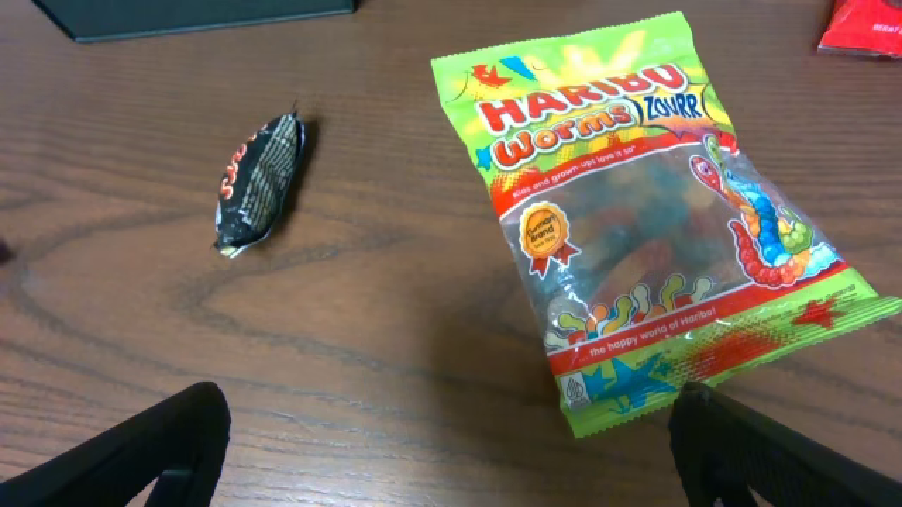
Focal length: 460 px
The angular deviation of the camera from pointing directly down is 22°.
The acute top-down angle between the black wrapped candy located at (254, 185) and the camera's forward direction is 17°.
